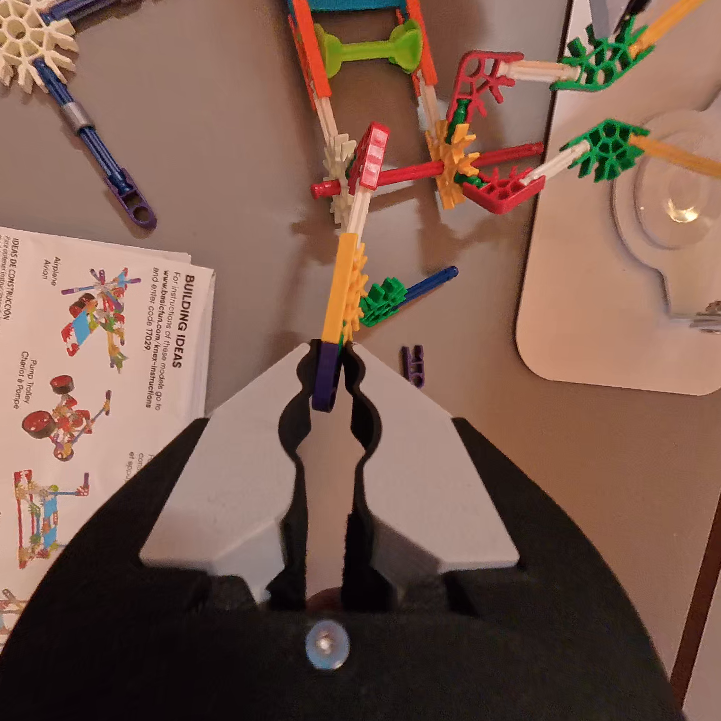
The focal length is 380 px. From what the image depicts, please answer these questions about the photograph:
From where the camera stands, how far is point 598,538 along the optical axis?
0.845ft

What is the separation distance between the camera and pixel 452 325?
0.214 meters

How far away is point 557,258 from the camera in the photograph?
0.739 feet

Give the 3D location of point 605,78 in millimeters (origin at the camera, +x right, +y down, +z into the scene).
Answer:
(96, -111, 166)

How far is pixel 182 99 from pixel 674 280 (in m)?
0.282

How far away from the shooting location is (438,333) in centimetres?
21.3

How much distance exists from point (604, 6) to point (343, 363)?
0.154 m

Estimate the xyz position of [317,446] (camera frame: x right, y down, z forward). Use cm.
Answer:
(-2.4, 4.6, 19.9)

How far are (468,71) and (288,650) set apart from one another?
0.776 ft

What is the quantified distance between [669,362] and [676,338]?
0.050 ft

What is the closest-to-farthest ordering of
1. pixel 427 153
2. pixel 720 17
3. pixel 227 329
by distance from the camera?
1. pixel 227 329
2. pixel 427 153
3. pixel 720 17

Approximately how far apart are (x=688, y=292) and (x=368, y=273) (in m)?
0.199

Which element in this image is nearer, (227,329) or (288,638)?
(288,638)

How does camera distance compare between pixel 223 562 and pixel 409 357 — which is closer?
pixel 223 562

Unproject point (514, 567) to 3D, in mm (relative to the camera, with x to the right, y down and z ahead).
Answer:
(25, 34, 63)

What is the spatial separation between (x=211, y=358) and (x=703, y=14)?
0.324 metres

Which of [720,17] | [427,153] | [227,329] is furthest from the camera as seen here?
[720,17]

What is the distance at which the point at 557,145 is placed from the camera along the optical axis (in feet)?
0.716

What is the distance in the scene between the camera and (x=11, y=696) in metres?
0.042

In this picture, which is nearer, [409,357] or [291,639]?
[291,639]

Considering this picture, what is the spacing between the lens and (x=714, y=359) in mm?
264

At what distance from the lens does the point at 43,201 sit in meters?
0.155

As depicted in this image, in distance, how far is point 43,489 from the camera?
0.477ft
